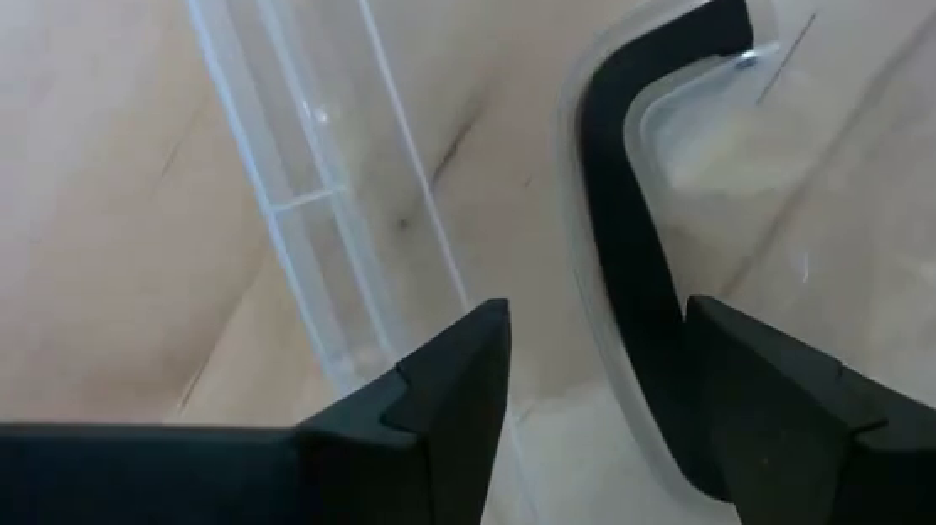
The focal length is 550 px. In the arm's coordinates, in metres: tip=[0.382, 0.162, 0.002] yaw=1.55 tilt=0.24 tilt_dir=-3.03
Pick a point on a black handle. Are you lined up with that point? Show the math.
Black handle: pixel (623, 222)
Where the gripper would land: (591, 314)
Error right in the image: about 0.007 m
Error up in the image: about 0.019 m
Image right, in the arm's axes = (cos(yaw), sin(yaw)) = (cos(1.55), sin(1.55)) = (0.021, 1.000)
Image up, in the arm's axes = (-sin(yaw), cos(yaw)) = (-1.000, 0.021)
Move = error right * image right + error up * image up = 0.007 * (0.021, 1.000) + 0.019 * (-1.000, 0.021) = (-0.019, 0.007) m
Goal = tip + move = (0.382, 0.162) + (-0.019, 0.007) = (0.363, 0.169) m
Length of the move = sqrt((-0.019)^2 + 0.007^2) = 0.02025 m
Lined up (within 0.02 m)? 0.02025 >= 0.02, so no
